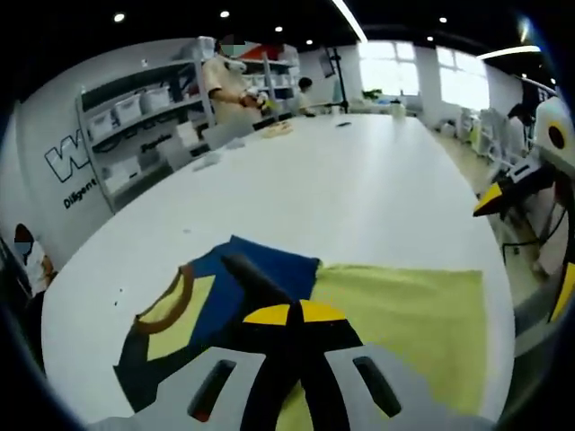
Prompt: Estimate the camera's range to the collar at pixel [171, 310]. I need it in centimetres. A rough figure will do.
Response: 20

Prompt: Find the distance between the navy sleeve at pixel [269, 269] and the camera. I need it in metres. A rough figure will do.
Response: 0.24

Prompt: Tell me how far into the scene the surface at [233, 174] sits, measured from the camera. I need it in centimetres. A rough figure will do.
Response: 60

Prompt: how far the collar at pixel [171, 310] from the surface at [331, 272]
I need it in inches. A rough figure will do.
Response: 9

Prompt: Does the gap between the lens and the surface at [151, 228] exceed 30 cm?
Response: yep

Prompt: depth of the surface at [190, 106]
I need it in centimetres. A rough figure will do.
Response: 217

